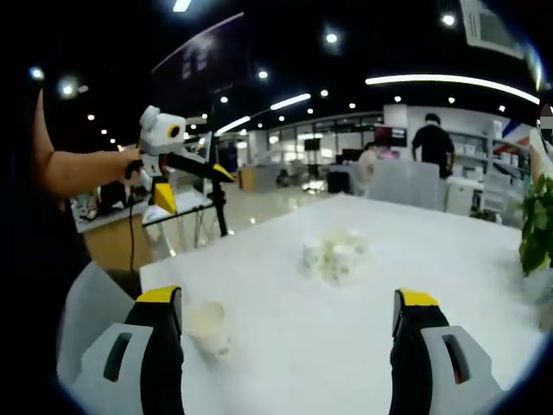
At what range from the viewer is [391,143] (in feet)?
8.05

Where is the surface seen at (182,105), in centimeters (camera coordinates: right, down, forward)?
(-40.6, -41.2, 55.5)

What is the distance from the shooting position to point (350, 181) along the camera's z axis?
4.18 metres

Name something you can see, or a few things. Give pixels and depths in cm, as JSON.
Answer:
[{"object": "single cup", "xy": [207, 327], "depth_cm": 18.5}]

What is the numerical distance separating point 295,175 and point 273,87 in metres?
2.91

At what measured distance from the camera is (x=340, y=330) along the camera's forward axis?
25.6cm

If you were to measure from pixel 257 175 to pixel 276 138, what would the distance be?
1489 millimetres

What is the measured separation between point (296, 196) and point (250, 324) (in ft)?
15.05

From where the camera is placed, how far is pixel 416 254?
17.24 inches

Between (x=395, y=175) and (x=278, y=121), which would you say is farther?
(x=278, y=121)

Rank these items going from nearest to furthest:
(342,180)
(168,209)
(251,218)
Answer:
(168,209)
(251,218)
(342,180)

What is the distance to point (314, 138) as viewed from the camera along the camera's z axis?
4.70 m

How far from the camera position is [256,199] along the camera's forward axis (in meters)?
4.88

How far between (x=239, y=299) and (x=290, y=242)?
293 millimetres

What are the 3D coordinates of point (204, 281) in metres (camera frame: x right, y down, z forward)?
(-0.207, 0.182, 0.411)

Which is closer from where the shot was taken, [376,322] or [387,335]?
[387,335]

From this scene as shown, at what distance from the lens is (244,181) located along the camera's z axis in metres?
5.74

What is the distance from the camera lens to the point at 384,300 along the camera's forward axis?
30.5 cm
